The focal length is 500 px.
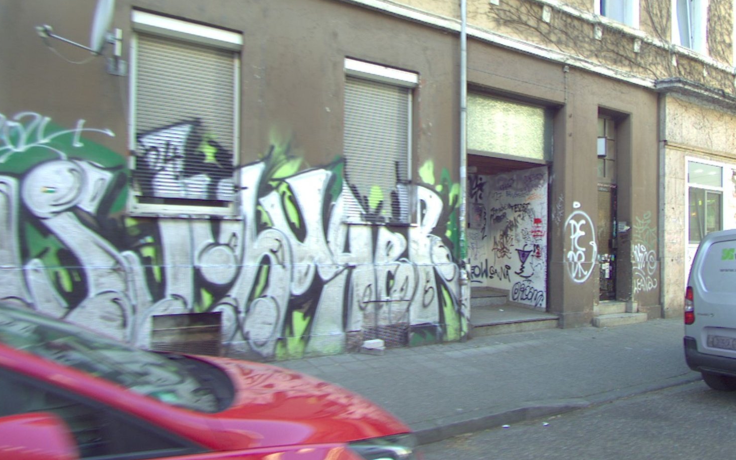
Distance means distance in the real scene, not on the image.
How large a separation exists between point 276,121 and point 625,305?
7.45m

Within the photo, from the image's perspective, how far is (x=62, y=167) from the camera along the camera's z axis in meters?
4.88

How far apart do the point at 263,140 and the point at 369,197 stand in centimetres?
165

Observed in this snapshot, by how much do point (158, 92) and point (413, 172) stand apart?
132 inches

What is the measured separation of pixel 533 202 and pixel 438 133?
2778 mm

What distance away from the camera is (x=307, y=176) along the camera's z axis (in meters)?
6.13

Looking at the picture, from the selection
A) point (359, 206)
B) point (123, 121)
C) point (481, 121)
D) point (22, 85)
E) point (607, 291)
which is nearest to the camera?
point (22, 85)

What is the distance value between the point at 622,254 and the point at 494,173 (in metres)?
2.87

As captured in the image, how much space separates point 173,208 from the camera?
5573 mm

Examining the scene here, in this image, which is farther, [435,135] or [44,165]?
[435,135]

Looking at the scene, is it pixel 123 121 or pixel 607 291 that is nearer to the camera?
pixel 123 121

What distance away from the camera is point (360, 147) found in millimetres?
6743

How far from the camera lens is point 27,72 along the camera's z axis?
4767 mm

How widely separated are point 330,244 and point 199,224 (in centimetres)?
161

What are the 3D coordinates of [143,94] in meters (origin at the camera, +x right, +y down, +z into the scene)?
(-2.43, -1.41, 5.43)

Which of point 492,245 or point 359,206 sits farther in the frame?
point 492,245

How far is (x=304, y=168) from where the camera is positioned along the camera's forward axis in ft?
20.1

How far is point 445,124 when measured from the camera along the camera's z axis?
7217 mm

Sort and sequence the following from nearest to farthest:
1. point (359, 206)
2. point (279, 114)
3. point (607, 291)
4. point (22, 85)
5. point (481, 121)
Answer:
1. point (22, 85)
2. point (279, 114)
3. point (359, 206)
4. point (481, 121)
5. point (607, 291)

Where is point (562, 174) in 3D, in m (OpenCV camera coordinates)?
(3.35, -0.93, 8.47)

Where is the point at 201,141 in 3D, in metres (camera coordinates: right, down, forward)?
(-1.89, -0.97, 5.68)

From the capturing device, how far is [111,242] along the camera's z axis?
16.6ft

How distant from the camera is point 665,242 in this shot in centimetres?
980
